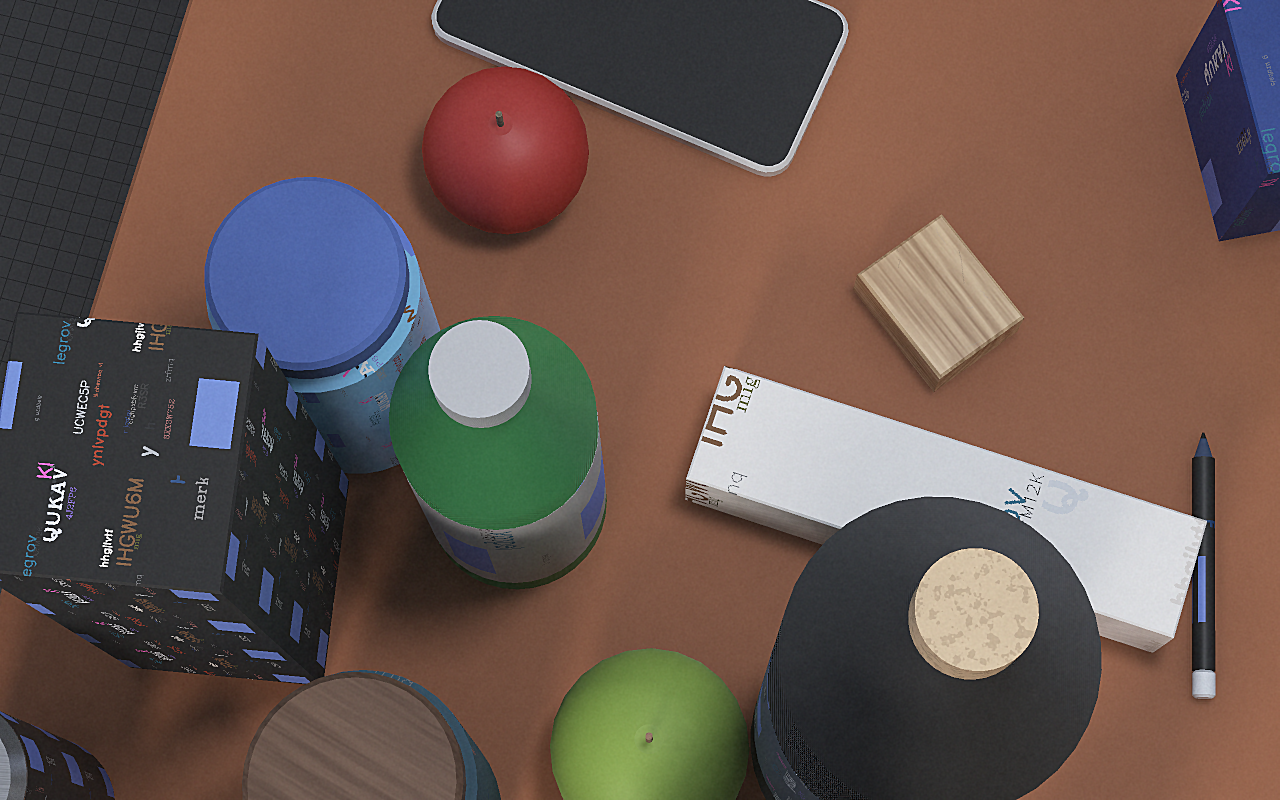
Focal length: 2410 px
Question: Who is nearer to the camera, the pen at (x=1204, y=574) or the jar at (x=325, y=304)?
Answer: jar

Question: whether point (x=35, y=198) is farther from the viewer than the bottle at (x=927, y=661)
(yes/no)
Answer: Yes

Question: State how much farther from the camera the block at (x=937, y=303) is than point (x=372, y=749). I need it in centimetres.
Answer: 15.9

